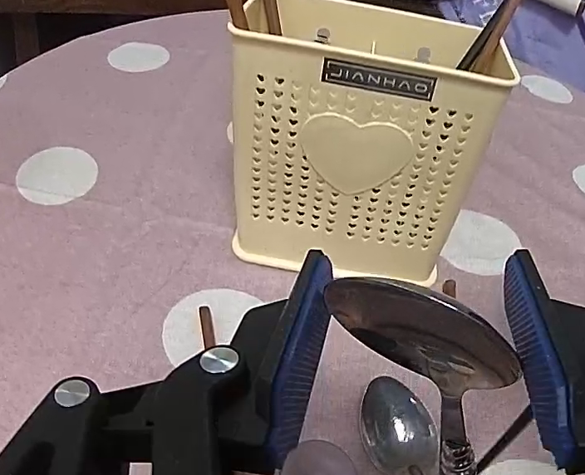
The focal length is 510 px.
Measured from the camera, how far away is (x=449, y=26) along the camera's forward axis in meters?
0.27

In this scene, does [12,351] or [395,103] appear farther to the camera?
[12,351]

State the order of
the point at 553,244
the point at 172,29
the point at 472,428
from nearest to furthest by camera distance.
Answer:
1. the point at 472,428
2. the point at 553,244
3. the point at 172,29

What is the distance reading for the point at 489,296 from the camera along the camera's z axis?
0.32 m

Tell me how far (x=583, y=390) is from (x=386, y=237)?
0.751 ft

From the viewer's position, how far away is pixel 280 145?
0.27 m

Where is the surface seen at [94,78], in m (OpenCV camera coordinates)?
(-0.209, -0.148, 0.479)

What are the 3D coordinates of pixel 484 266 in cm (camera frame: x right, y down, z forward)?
(13.3, 2.3, 34.3)

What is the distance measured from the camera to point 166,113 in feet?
1.46

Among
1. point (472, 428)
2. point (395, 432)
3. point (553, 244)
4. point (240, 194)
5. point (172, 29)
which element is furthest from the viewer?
point (172, 29)

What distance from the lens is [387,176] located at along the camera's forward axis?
10.48 inches

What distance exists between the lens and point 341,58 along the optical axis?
0.734 ft

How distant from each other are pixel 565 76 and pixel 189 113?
0.60 metres

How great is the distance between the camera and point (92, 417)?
0.08 m

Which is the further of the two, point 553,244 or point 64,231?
point 553,244

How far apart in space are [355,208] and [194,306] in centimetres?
11.4

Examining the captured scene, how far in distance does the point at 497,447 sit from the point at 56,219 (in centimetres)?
31.0

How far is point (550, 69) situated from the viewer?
0.71 m

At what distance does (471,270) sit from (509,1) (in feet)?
0.60

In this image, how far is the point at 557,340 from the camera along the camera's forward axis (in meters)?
0.09

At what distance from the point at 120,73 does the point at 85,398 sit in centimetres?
47.3

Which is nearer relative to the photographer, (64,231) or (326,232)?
(326,232)

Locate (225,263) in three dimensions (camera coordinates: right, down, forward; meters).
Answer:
(-0.044, 0.018, 0.332)
